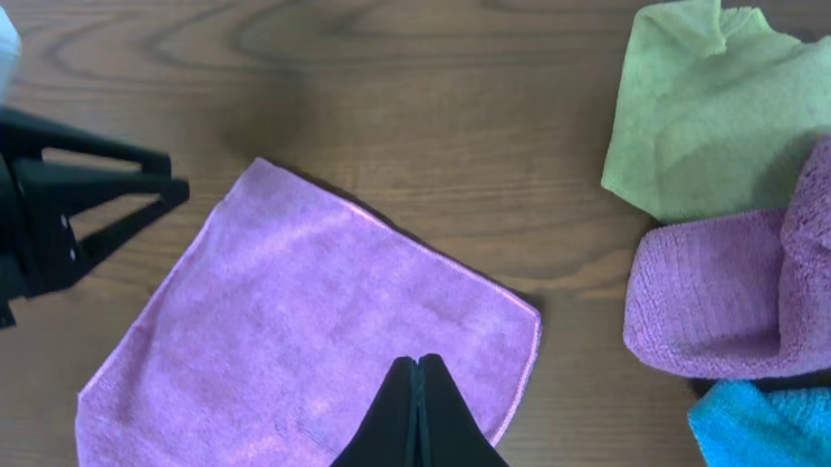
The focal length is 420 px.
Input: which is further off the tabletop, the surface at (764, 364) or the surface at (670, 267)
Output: The surface at (764, 364).
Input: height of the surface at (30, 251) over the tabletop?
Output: 16 centimeters.
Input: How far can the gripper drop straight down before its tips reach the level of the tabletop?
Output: 22 centimeters.
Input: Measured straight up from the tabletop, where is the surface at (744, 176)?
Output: 3 centimeters.
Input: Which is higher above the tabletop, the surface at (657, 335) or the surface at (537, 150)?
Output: The surface at (657, 335).
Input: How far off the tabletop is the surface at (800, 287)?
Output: 4 centimeters.
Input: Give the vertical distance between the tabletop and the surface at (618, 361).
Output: 0 centimeters.
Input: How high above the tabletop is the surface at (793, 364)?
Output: 5 centimeters.
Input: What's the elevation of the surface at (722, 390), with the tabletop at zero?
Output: 4 centimeters.
